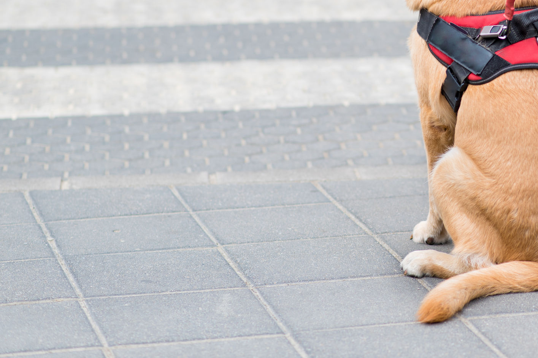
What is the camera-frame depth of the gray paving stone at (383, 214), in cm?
694.5
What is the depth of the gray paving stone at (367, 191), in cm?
737.5
